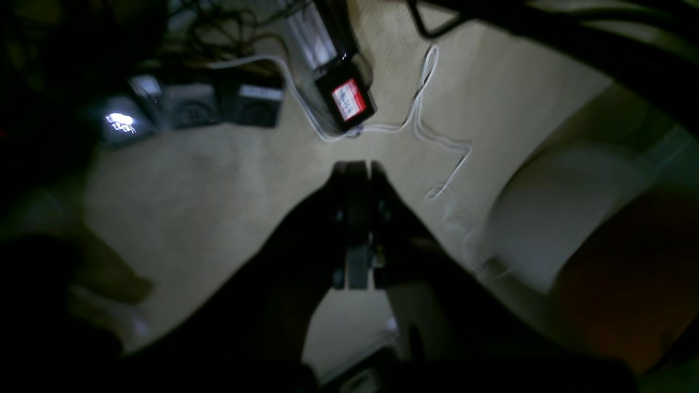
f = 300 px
**Question:** I wonder if the point at [500, 61] is further away from the camera than the point at [526, 195].
[A] No
[B] Yes
**Answer:** [A]

**Question:** What is the depth value of the point at [495, 71]?
[A] 23 centimeters
[B] 43 centimeters
**Answer:** [A]

**Question:** I need to know if the point at [361, 222] is closer than 5 centimeters to the camera.
[A] No
[B] Yes
**Answer:** [A]

**Question:** Please tell me the depth of the point at [514, 61] as seen from the camera.
[A] 23 centimeters
[B] 12 centimeters
**Answer:** [A]

**Question:** Judging from the image, how far is the point at [514, 61] from the point at [526, 195]?
[A] 12 centimeters
[B] 22 centimeters
[C] 40 centimeters
**Answer:** [A]

**Question:** Could you work out the distance between the point at [361, 222] and the point at [500, 61]?
[A] 12 centimeters
[B] 7 centimeters
[C] 20 centimeters
**Answer:** [C]

